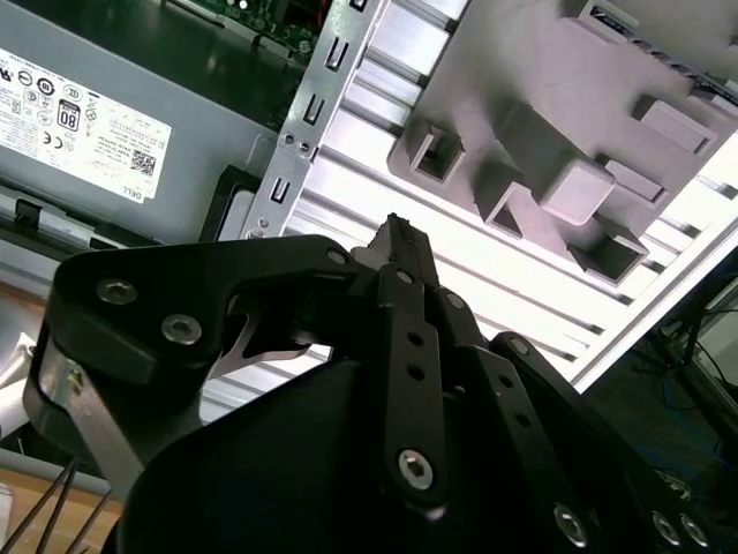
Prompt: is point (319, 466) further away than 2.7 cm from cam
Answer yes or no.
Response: yes

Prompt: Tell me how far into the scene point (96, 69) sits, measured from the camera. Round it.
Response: 19 cm

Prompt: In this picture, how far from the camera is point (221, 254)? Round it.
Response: 10 cm

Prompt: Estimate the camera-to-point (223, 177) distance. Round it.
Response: 20 cm

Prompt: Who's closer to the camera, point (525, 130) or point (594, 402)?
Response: point (525, 130)

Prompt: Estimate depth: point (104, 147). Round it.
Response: 20 cm

